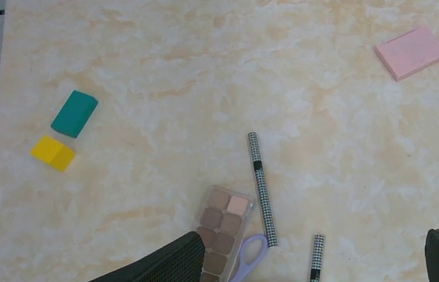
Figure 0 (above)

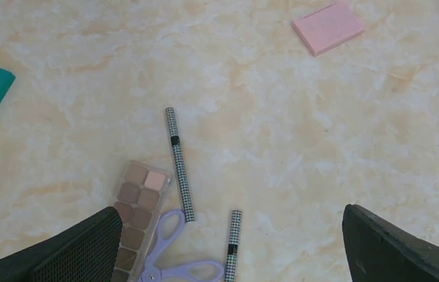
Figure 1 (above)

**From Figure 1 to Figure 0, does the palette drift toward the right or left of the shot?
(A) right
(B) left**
(A)

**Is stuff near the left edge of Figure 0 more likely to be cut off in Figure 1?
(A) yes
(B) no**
(A)

